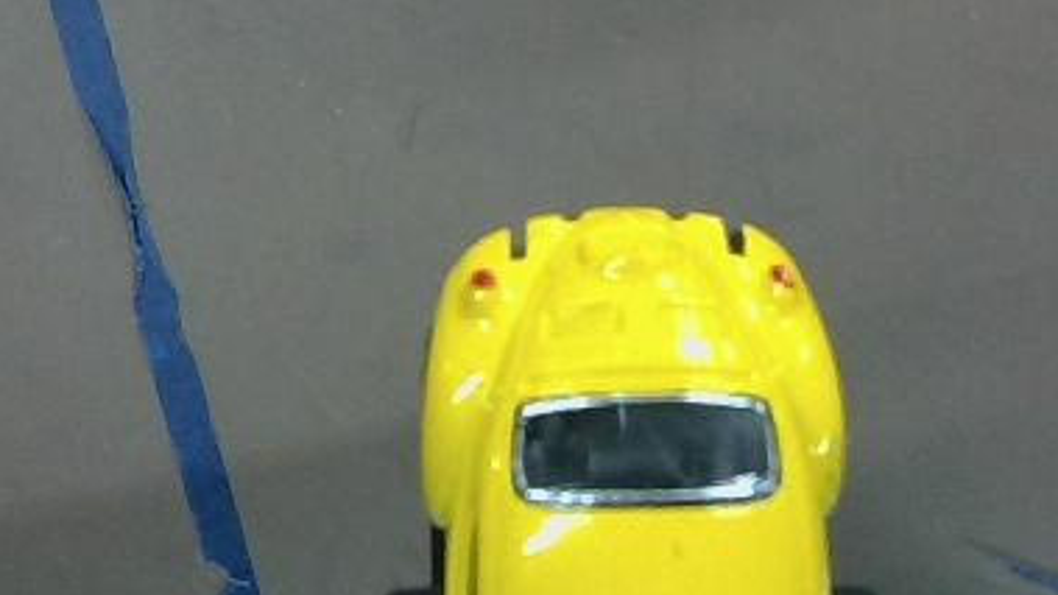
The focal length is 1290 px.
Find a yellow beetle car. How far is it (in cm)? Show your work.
Pixel: (635, 406)
Edges: (439, 539), (824, 539)
Size in pixels = 824 - 439 = 385 px
Real size ≈ 4.2 cm
Distance from the camera = focal length * real size / size in pixels = 1290 * 4.2 / 385 = 14.1 cm
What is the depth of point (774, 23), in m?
0.29
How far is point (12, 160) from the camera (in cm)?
28.1
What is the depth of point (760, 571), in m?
0.13
